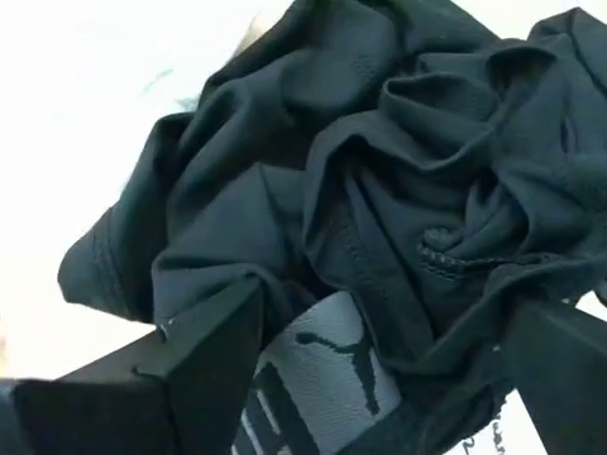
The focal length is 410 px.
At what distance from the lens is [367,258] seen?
3.78 inches

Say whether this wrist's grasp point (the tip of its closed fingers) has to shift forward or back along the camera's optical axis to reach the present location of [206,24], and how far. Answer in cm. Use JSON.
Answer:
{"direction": "forward", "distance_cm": 4.1}

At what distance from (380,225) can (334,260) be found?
1.4 centimetres

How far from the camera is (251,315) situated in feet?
0.30

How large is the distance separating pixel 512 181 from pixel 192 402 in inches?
3.11

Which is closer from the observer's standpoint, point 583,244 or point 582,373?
point 582,373

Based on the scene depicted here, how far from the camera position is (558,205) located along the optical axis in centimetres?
8.8

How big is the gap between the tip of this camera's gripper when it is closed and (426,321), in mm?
17

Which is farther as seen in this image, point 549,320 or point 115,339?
point 115,339

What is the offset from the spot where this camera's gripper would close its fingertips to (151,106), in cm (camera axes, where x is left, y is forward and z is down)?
(7.2, 3.8, -6.2)

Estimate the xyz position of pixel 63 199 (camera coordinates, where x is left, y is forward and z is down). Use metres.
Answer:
(0.078, 0.140, -0.009)

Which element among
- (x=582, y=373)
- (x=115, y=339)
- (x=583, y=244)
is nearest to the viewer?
(x=582, y=373)

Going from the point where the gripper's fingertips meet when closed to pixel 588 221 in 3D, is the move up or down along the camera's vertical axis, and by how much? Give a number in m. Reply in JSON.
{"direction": "up", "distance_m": 0.022}

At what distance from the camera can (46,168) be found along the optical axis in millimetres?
139

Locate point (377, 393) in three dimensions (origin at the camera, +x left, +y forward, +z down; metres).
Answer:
(-0.018, 0.096, 0.040)

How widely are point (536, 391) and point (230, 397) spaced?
0.206 ft

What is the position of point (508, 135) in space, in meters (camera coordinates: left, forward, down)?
(-0.049, 0.094, -0.022)

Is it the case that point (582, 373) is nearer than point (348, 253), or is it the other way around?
point (582, 373)

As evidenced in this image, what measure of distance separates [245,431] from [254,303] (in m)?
0.03

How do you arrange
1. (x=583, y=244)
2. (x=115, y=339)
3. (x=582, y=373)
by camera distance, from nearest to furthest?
(x=582, y=373) → (x=583, y=244) → (x=115, y=339)

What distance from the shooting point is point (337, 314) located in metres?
0.10

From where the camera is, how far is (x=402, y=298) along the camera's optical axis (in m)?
0.09

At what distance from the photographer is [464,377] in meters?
0.10

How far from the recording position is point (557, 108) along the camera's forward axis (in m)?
0.09

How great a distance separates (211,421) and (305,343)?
0.092 ft

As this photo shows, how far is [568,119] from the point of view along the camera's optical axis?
9.4 cm

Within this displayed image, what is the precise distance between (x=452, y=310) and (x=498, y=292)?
12 mm
